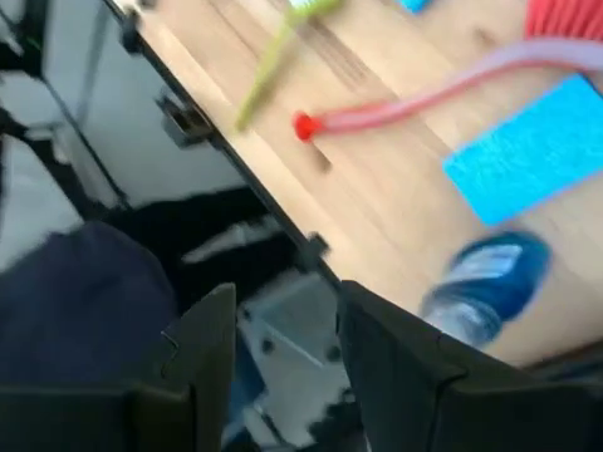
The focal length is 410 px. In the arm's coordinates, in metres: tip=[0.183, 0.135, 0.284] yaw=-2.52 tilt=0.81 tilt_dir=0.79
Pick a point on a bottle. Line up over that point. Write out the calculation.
Bottle: pixel (483, 295)
Spot straight below the gripper: (542, 131)
Gap right in the picture: about 0.013 m (as if seen from straight overhead; perspective puts the point's pixel left of the landing spot)
Gap up in the picture: about -0.083 m
Picture right, in the arm's axes = (cos(yaw), sin(yaw)) = (cos(-2.52), sin(-2.52)) = (-0.813, -0.582)
Picture up, in the arm's axes = (-sin(yaw), cos(yaw)) = (0.582, -0.813)
Move = gap right * picture right + gap up * picture up = 0.013 * (-0.813, -0.582) + (-0.083) * (0.582, -0.813) = (-0.059, 0.060) m
Goal = tip + move = (0.183, 0.135) + (-0.059, 0.060) = (0.124, 0.195) m
Distance to move = sqrt((-0.059)^2 + 0.060^2) = 0.084 m
Lined up to begin with (within 0.02 m)? 0.084 >= 0.02, so no
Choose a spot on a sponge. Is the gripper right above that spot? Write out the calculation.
Sponge: pixel (569, 137)
Spot straight below the gripper: (542, 131)
Gap right in the picture: about 0.016 m
Gap up in the picture: about -0.002 m
Picture right, in the arm's axes = (cos(yaw), sin(yaw)) = (cos(-2.52), sin(-2.52)) = (-0.813, -0.582)
Picture up, in the arm's axes = (-sin(yaw), cos(yaw)) = (0.582, -0.813)
Move = gap right * picture right + gap up * picture up = 0.016 * (-0.813, -0.582) + (-0.002) * (0.582, -0.813) = (-0.014, -0.008) m
Goal = tip + move = (0.183, 0.135) + (-0.014, -0.008) = (0.169, 0.127) m
Distance to move = sqrt((-0.014)^2 + (-0.008)^2) = 0.016 m
Lined up (within 0.02 m)? 0.016 < 0.02, so yes
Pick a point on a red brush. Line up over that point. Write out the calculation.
Red brush: pixel (583, 32)
Spot straight below the gripper: (542, 131)
Gap right in the picture: about 0.005 m
Gap up in the picture: about 0.062 m
Picture right, in the arm's axes = (cos(yaw), sin(yaw)) = (cos(-2.52), sin(-2.52)) = (-0.813, -0.582)
Picture up, in the arm's axes = (-sin(yaw), cos(yaw)) = (0.582, -0.813)
Move = gap right * picture right + gap up * picture up = 0.005 * (-0.813, -0.582) + 0.062 * (0.582, -0.813) = (0.032, -0.053) m
Goal = tip + move = (0.183, 0.135) + (0.032, -0.053) = (0.215, 0.082) m
Distance to move = sqrt(0.032^2 + (-0.053)^2) = 0.062 m
Lined up to begin with (within 0.02 m)? 0.062 >= 0.02, so no
